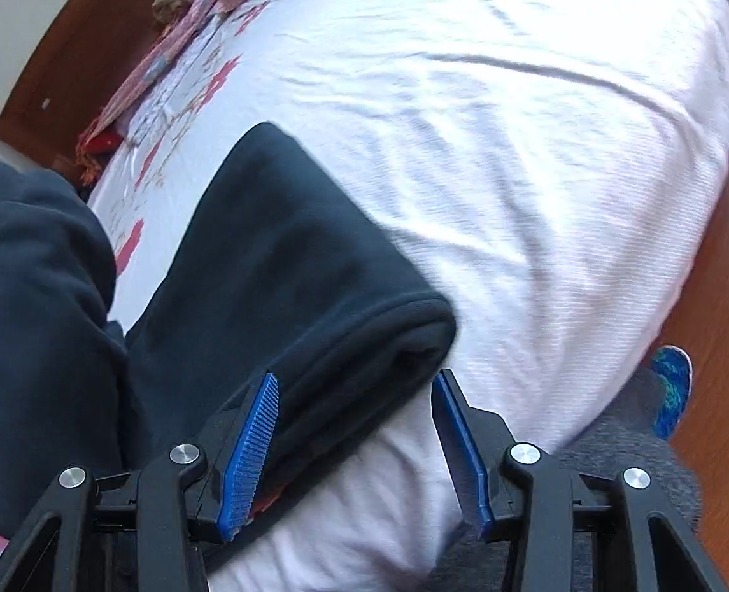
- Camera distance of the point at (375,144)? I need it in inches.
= 9.2
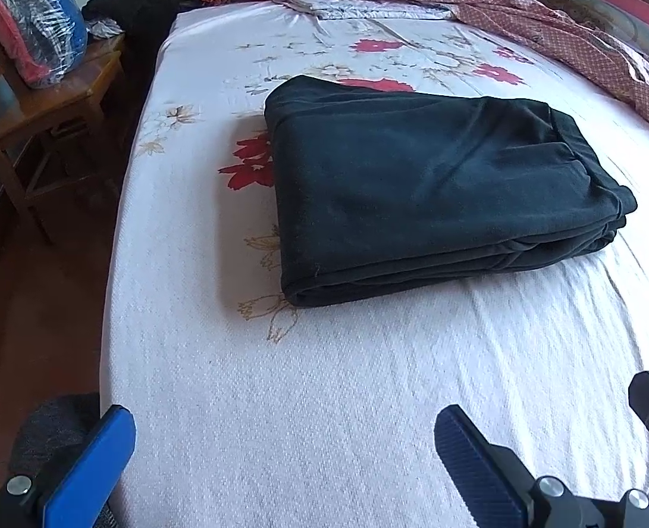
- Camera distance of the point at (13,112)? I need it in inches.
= 27.7
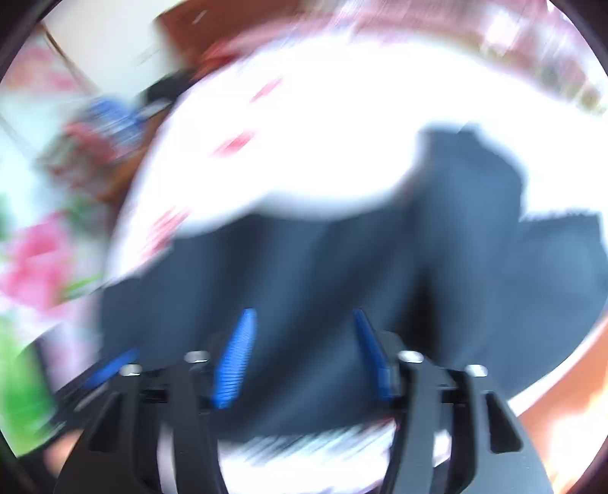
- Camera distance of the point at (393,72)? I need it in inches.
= 18.4
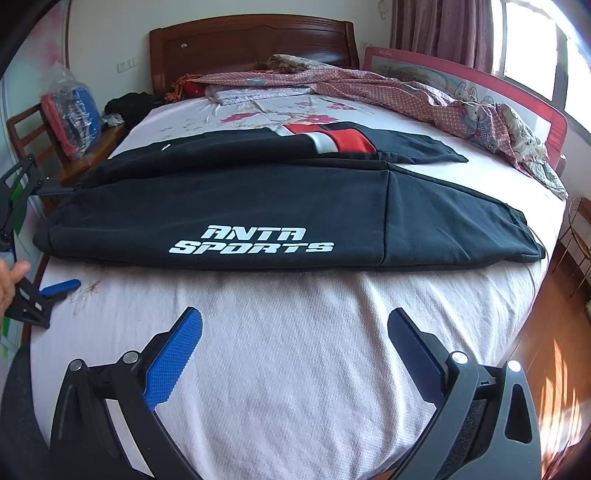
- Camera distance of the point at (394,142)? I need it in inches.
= 17.0
